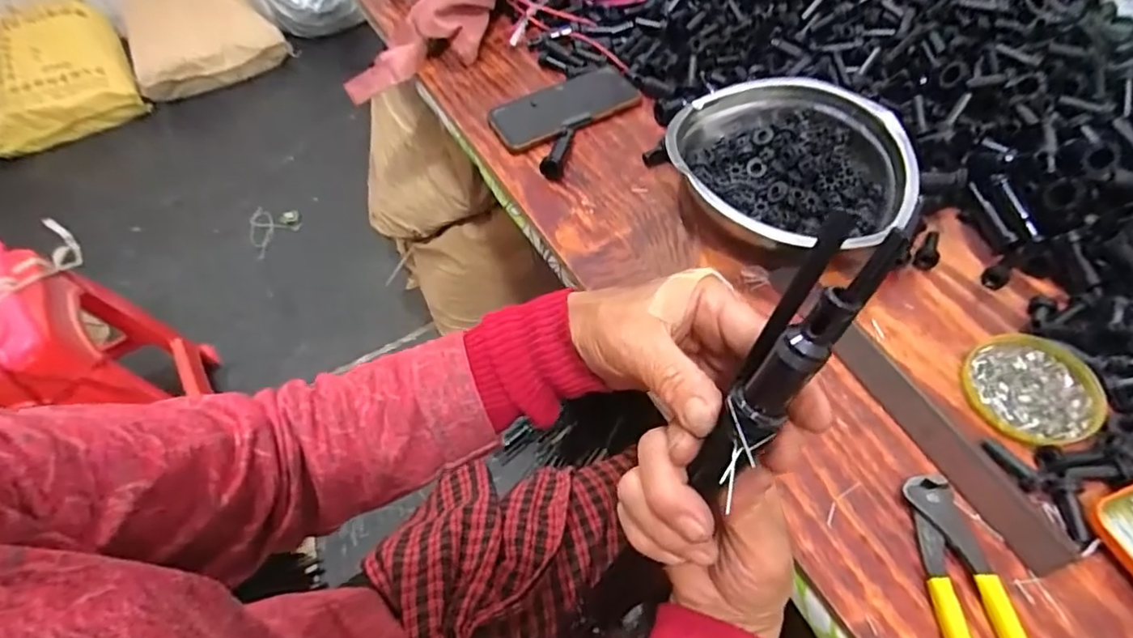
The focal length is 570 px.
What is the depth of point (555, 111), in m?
0.64
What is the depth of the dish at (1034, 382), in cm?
40.7
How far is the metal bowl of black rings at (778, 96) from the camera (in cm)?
50.7
